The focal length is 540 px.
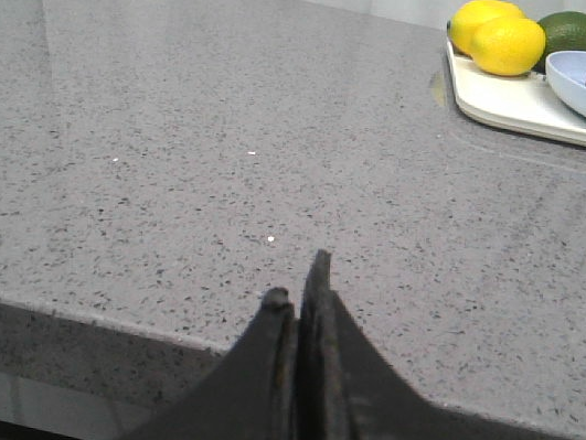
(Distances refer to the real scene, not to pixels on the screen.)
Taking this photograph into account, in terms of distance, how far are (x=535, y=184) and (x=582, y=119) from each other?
169 mm

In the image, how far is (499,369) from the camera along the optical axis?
0.198 m

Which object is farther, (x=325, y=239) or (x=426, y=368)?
(x=325, y=239)

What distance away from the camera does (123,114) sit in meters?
0.336

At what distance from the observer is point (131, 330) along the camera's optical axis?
0.189m

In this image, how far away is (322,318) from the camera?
0.103 metres

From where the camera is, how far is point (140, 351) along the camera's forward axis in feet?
0.626

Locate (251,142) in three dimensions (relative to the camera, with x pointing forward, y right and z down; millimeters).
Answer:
(329, -26, -47)

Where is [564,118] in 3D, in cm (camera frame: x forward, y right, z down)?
(46.0, 23.3, -8.7)

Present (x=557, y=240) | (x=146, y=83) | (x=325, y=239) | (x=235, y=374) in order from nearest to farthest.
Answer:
(x=235, y=374)
(x=325, y=239)
(x=557, y=240)
(x=146, y=83)

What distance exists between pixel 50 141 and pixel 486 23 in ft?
1.422

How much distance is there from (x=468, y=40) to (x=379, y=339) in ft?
1.492

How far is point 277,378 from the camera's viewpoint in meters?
0.086

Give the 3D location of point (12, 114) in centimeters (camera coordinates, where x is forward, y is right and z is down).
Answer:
(31.2, -15.9, -6.0)

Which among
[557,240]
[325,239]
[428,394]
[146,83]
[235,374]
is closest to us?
[235,374]

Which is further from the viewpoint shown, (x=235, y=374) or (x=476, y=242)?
(x=476, y=242)

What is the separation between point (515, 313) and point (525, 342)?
0.017m

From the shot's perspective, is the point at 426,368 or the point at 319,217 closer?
the point at 426,368

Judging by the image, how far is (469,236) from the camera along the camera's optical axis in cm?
27.4

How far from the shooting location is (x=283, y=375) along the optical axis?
9.3cm

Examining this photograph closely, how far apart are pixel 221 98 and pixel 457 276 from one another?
8.58 inches

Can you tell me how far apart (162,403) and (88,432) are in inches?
1.37

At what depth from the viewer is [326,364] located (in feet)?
0.289
